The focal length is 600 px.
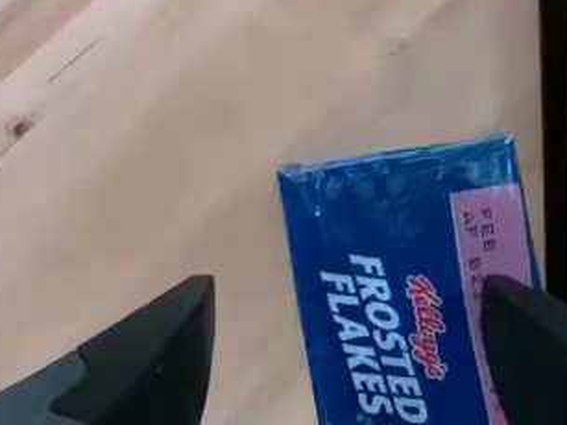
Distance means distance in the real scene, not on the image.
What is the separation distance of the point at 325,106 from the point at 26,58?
11.2 centimetres

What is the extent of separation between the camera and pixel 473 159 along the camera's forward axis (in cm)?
10.8

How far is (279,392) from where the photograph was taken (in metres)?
0.228

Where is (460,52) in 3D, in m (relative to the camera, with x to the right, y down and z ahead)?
(0.068, -0.061, 0.224)

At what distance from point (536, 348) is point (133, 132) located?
17.3 cm

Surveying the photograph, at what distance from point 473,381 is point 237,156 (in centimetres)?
13.7

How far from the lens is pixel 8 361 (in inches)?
8.92

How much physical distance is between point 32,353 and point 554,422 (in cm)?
19.7

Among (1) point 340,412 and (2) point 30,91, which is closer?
(1) point 340,412

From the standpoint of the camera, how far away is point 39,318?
0.226m

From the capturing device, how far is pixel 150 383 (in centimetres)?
7.2

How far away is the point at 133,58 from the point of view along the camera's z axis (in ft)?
0.730

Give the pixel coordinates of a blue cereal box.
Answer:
(418, 326)

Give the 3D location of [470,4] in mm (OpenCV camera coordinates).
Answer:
(71, -79, 223)

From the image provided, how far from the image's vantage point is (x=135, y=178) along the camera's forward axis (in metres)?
0.224

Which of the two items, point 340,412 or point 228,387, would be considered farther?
point 228,387

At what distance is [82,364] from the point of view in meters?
0.070
